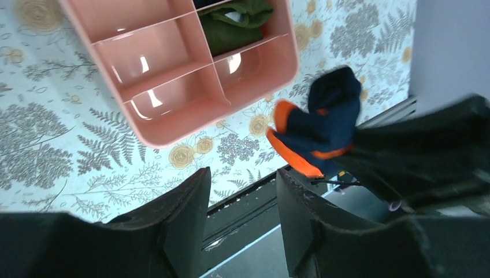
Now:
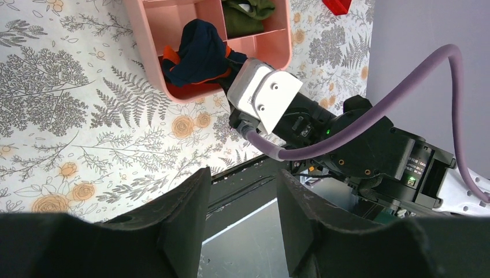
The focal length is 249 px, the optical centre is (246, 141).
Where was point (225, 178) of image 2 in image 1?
[238, 200]
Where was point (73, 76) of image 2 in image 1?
[49, 126]
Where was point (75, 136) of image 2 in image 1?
[64, 186]
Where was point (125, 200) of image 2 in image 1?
hidden
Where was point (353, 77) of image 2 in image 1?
[391, 62]
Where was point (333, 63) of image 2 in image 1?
[364, 52]
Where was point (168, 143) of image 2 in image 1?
[167, 175]
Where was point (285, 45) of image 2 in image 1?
[291, 51]
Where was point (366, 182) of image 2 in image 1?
moved
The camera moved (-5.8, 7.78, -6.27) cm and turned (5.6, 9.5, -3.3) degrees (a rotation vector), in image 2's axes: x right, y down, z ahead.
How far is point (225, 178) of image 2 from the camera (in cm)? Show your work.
In image 1: (238, 200)
Lens distortion: small
With the camera's turn undone = (238, 200) rotated by (-5.6, -9.5, 3.3) degrees = (191, 226)
Disparity in y = 226 − 178 = 48 px
Pixels from centre = 226 − 141 = 85 px
Depth = (focal length × move down − pixels from centre × move ahead) ÷ disparity = (249 × 7.78 − 85 × (-6.27)) ÷ 48 = (1937.22 − (-532.95)) ÷ 48 = 2470.17 ÷ 48 = 51.5 cm
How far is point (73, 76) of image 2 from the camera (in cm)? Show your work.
In image 1: (49, 126)
Lens distortion: small
With the camera's turn undone = (49, 126) rotated by (-5.6, -9.5, 3.3) degrees = (-27, 135)
Disparity in x = -27 − 73 = -100 px
Pixels from centre = -27 − 246 = -273 px
Depth = (focal length × move right − pixels from centre × move ahead) ÷ disparity = (249 × (-5.8) − (-273) × (-6.27)) ÷ (-100) = (-1444.2 − 1711.71) ÷ (-100) = -3155.91 ÷ (-100) = 31.6 cm
